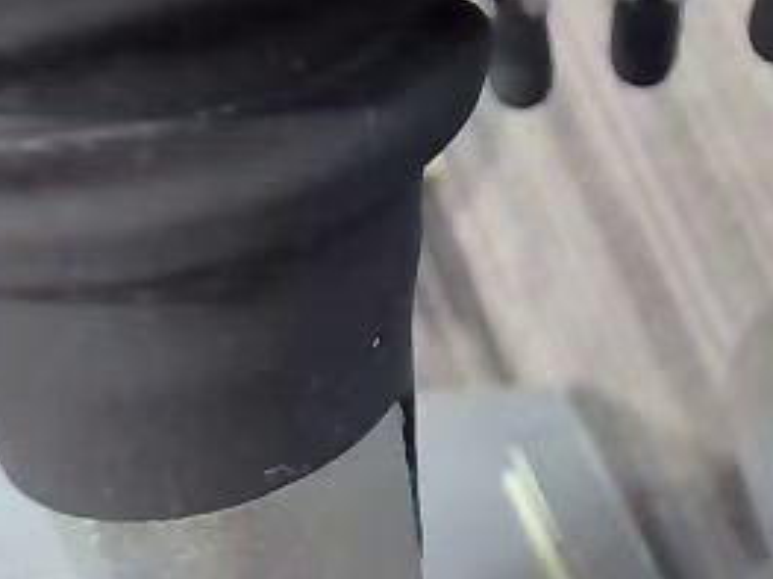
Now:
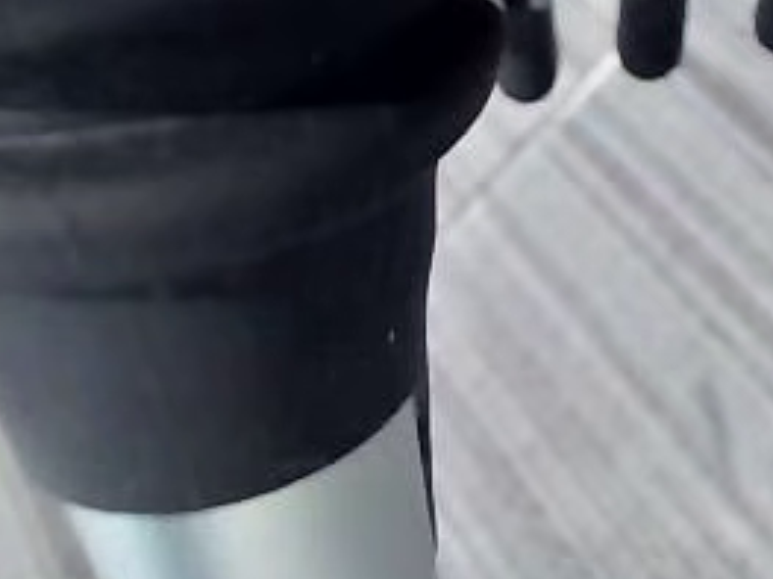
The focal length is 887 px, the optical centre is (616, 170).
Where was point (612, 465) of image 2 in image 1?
[771, 123]
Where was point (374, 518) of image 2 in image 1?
on the gripper
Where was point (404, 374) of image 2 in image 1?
on the gripper
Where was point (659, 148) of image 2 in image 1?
out of view
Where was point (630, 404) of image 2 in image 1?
out of view
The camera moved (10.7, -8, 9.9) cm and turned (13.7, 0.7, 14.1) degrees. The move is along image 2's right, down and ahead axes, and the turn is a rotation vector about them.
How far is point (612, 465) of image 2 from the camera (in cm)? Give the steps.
Match in image 1: (771, 123)
Lens distortion: small
Without the rotation = (771, 123) rotated by (-13.7, -0.7, -14.1) degrees = (772, 299)
Parallax in y = 299 - 465 = -166 px
Pixels from centre = 299 - 170 = 129 px
Depth = (focal length * move down - pixels from centre * move ahead) / parallax = (887 * (-8) - 129 * 9.9) / (-166) = (-7096 - 1277.1) / (-166) = -8373.1 / (-166) = 50.4 cm
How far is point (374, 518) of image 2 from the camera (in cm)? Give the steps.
Match in image 1: it moves with the camera, so can't triangulate
Depth by eye ~ 8.2 cm
